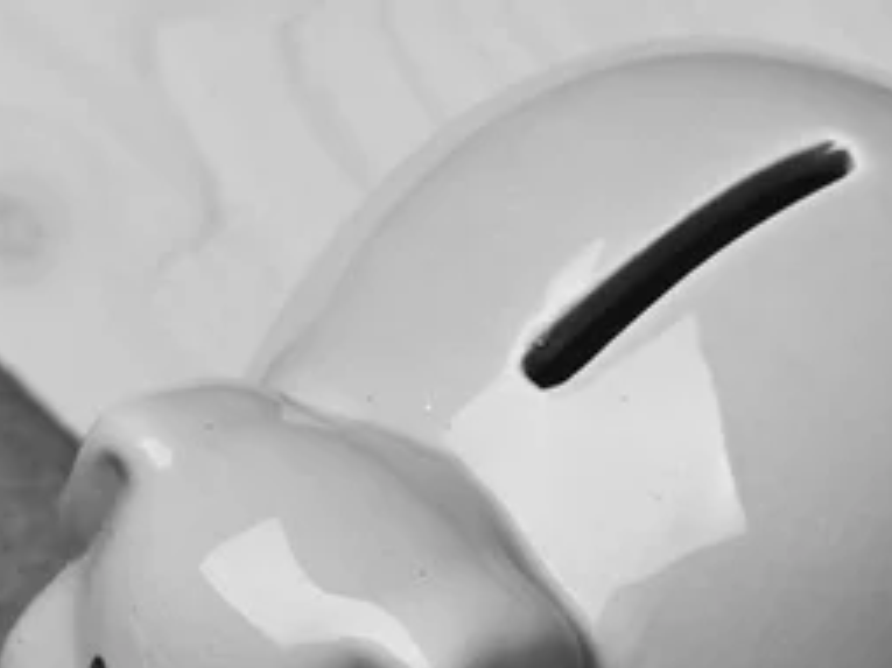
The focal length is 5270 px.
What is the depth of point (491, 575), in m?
0.465
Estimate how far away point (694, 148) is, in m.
0.485
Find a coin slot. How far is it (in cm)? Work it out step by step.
Position in the image: (680, 260)
Edge pixels: (526, 372), (841, 145)
Size in pixels = √((841 − 526)² + (372 − 145)²) = 388 px
True size ≈ 3.5 cm
Distance from the camera = focal length × true size / size in pixels = 5270 × 3.5 / 388 = 47.5 cm
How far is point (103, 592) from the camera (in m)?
0.479
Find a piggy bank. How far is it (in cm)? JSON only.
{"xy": [648, 606], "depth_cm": 47.1}
